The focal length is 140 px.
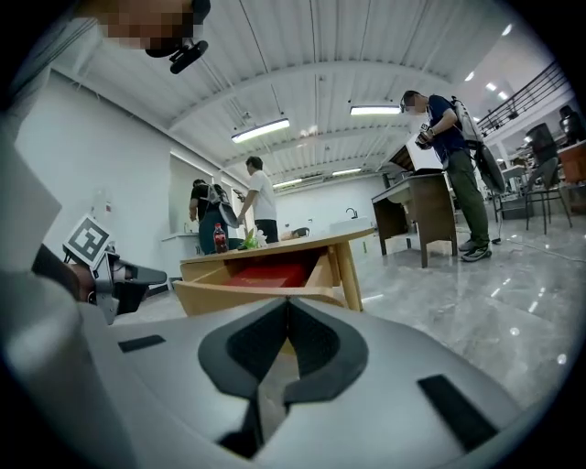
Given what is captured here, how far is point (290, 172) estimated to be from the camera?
5136 mm

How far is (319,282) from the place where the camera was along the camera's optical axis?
214mm

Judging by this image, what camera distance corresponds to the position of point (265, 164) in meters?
4.323

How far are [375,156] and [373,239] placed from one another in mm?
4135

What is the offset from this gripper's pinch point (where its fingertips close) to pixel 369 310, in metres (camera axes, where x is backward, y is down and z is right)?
(-0.529, 0.388, 0.439)

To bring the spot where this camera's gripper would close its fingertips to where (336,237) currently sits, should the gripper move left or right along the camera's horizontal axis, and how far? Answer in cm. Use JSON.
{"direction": "right", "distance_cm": 10.9}

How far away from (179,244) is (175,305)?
0.875 m

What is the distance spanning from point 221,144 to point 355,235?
377.7cm

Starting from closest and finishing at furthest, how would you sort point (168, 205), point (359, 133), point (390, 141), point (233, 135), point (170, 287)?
point (170, 287), point (168, 205), point (233, 135), point (359, 133), point (390, 141)

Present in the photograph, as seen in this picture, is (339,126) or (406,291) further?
(339,126)

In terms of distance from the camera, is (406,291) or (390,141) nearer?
(406,291)

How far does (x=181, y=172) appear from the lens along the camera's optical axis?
2.469 m

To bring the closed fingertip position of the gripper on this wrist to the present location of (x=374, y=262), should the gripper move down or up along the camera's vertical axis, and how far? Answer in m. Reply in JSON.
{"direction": "down", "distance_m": 0.325}

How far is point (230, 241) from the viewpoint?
2691 mm

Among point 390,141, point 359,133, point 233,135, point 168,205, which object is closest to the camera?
point 168,205

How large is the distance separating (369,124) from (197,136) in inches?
165.79

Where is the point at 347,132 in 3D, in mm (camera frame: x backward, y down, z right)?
(-3076, -2593, 1510)

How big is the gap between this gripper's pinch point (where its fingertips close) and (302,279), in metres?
0.219

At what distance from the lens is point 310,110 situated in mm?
2333

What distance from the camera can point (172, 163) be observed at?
86.91 inches

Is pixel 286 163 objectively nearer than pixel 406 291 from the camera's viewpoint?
No

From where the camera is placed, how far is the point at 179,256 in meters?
1.615

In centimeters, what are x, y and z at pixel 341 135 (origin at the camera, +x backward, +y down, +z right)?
(-311.1, -250.0, 132.9)

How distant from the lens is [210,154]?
10.057 ft

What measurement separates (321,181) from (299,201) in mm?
1177

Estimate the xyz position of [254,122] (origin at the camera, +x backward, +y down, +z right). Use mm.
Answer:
(-2124, -1981, -674)

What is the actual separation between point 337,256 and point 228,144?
3.773 meters
